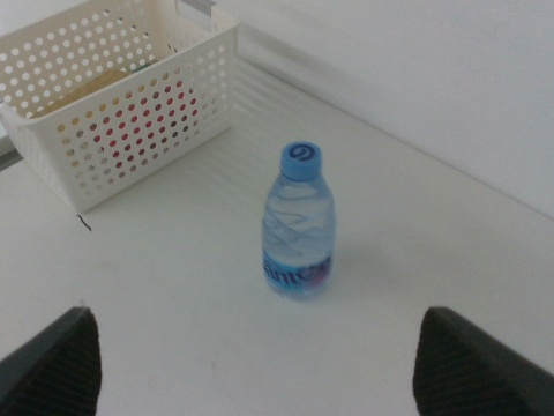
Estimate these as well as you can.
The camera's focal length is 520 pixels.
Query: right of the claw: the bottle?
Result: yes
Query: What is the depth gap between the gripper fingertips and the bottle, along the approach direction only? Reply in plain English.
Result: Roughly 293 millimeters.
